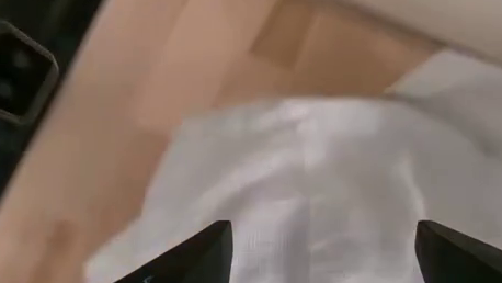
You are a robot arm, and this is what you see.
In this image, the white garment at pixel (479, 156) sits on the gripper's right.
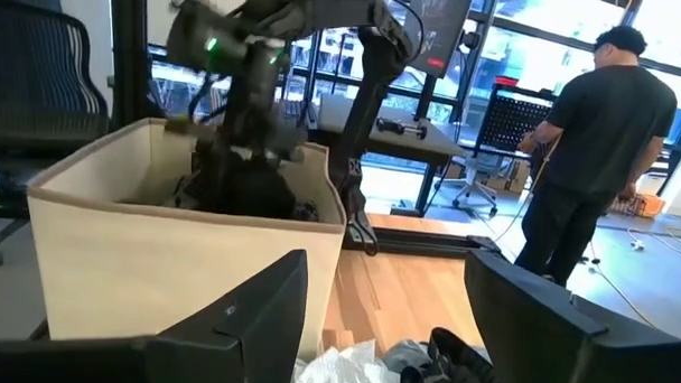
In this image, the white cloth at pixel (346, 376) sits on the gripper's left.
